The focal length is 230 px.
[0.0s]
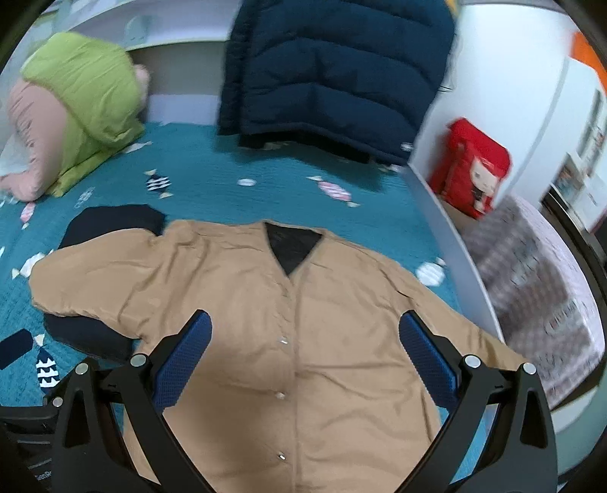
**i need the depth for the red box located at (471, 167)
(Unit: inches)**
30.2

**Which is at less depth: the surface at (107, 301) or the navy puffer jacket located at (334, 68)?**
surface at (107, 301)

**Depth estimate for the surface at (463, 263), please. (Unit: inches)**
18.7

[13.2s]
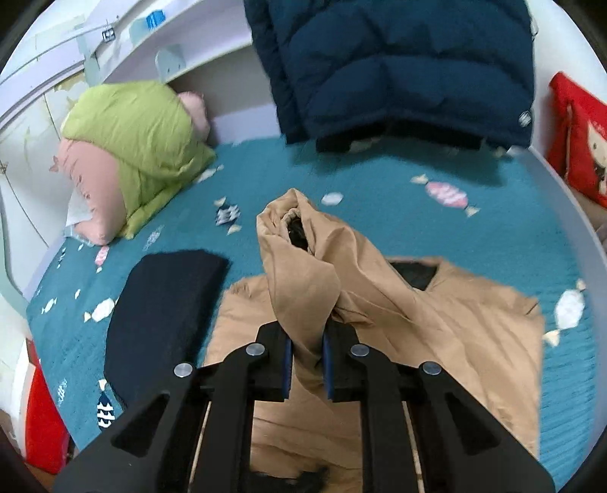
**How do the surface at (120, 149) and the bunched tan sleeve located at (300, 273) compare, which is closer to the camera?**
bunched tan sleeve located at (300, 273)

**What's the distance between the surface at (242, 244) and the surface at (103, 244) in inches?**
23.3

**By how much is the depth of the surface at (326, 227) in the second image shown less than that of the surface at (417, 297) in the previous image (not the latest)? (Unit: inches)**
11.6

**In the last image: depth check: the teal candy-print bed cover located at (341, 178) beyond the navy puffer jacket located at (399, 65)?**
Yes

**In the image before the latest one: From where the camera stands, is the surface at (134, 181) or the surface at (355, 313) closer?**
surface at (355, 313)

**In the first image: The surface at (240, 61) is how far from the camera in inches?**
16.0

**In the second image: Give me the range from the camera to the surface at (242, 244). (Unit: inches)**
17.8

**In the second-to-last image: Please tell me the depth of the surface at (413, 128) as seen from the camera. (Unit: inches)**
19.0

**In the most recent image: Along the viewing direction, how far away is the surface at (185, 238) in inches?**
20.3

